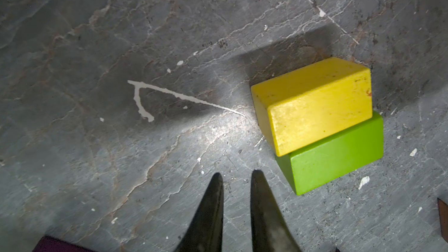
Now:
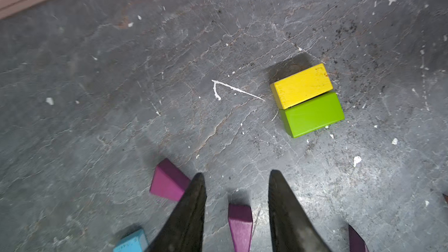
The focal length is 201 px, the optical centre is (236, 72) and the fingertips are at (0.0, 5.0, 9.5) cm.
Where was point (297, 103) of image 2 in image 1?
[305, 145]
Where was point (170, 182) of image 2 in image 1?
out of view
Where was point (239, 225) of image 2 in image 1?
out of view
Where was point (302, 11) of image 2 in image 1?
out of view
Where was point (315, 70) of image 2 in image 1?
[353, 83]
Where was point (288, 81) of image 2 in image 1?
[297, 104]
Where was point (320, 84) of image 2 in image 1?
[355, 111]
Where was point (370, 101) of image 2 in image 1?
[403, 104]
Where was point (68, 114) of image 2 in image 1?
out of view
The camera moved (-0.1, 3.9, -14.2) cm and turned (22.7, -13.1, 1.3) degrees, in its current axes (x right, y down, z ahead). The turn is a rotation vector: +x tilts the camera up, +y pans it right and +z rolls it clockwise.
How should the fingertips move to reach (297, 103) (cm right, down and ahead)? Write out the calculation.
In image 1: (305, 145)
Lens distortion: small
Corrected for the turn = (305, 145) rotated by (-22.7, 13.1, -1.3) degrees = (398, 276)
Shift in y = 276 - 103 = 173 px
Pixels from centre = 276 - 72 = 204 px
Depth = (focal length × move down - pixels from centre × move ahead) / shift = (201 × 3.9 - 204 × (-14.2)) / 173 = (783.9 - (-2896.8)) / 173 = 3680.7 / 173 = 21.3 cm
Right of the camera ≈ 6.4 cm
Down from the camera ≈ 3.1 cm
Offset = (right, down, depth) - fingertips = (6.4, 3.1, 21.3) - (0.0, 5.0, 9.5) = (6.4, -1.9, 11.8) cm
Between the fingers? no
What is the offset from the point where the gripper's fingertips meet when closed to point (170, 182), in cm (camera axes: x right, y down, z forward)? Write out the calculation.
In image 1: out of view, so can't triangulate
Estimated depth ≈ 20.6 cm
Right of the camera ≈ -6.8 cm
Down from the camera ≈ 10.6 cm
Offset = (right, down, depth) - fingertips = (-6.8, 10.6, 20.6) - (0.0, 5.0, 9.5) = (-6.8, 5.6, 11.1) cm
Between the fingers? no
